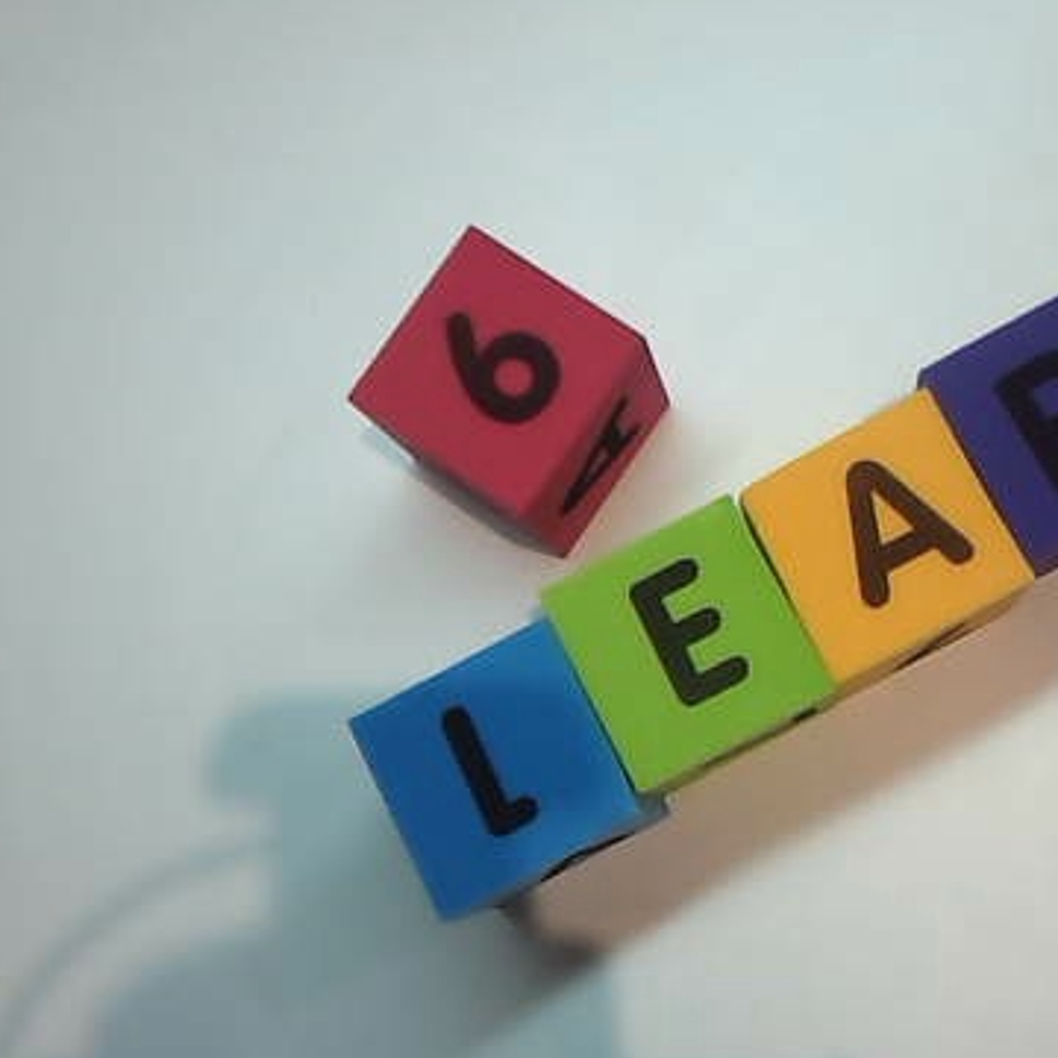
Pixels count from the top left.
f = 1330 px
Keeping the yellow block at (x=886, y=536) where it is, which way must the blue block at (x=501, y=777) be moved to reach it, right or left?
Options: left | right
right
To land on the yellow block at (x=886, y=536), should the blue block at (x=501, y=777) move up or down on screen?
Options: up | down
up
Given a 9 centimetres finger opening, is the yellow block at (x=886, y=536) too wide?
Options: No | Yes
No
From this view, does the blue block at (x=501, y=777) appear wider than 8 centimetres?
Options: No | Yes
No
